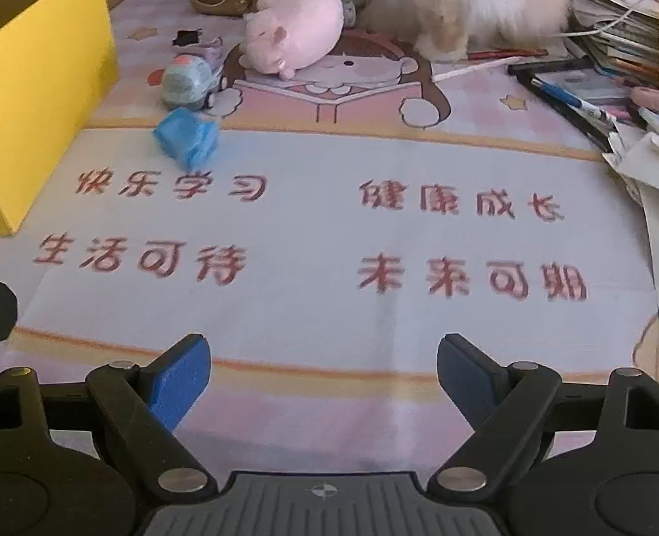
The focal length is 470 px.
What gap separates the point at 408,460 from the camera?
192mm

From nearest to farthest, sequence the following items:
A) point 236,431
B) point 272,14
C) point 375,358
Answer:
point 236,431 → point 375,358 → point 272,14

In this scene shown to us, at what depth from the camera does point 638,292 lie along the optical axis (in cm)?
24.8

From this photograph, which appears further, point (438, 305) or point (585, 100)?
point (585, 100)

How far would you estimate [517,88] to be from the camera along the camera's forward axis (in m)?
0.397

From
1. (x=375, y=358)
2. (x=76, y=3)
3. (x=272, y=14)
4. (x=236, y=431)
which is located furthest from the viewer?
(x=272, y=14)

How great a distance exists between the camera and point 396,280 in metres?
0.253

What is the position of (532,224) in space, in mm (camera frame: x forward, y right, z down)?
(282, 129, -26)

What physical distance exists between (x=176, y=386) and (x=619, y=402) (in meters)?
0.094

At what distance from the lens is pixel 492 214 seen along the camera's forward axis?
287 millimetres

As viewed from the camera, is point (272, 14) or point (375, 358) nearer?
point (375, 358)

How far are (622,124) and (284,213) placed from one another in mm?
306

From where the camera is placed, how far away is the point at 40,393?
2.99 inches

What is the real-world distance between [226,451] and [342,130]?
238mm

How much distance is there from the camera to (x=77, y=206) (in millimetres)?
281

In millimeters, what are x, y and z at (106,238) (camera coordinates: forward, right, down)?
(265, -135, -16)

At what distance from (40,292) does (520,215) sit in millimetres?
297

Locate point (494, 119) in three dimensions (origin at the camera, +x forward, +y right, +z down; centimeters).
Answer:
(35.8, 13.5, -11.9)

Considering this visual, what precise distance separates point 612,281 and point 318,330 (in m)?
0.180

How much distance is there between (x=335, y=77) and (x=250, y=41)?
8.1 cm

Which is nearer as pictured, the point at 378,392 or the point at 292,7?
the point at 378,392

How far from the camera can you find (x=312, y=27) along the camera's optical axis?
0.358 meters

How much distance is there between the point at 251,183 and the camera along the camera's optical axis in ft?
0.977
